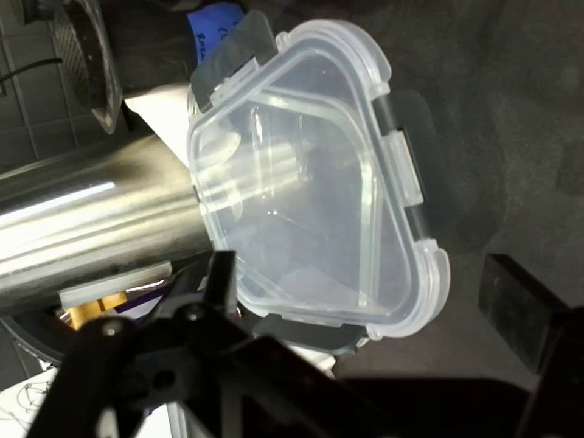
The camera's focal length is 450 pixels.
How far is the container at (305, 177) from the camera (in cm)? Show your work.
Real size ≈ 14.5 cm
Edge pixels: (270, 57), (351, 324)
Apparent size = √((351 − 270)² + (324 − 57)²) = 279 px
Depth = focal length × real size ÷ apparent size = 450 × 14.5 ÷ 279 = 23.4 cm
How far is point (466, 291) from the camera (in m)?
0.26
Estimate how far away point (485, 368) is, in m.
0.26
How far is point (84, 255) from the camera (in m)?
0.41
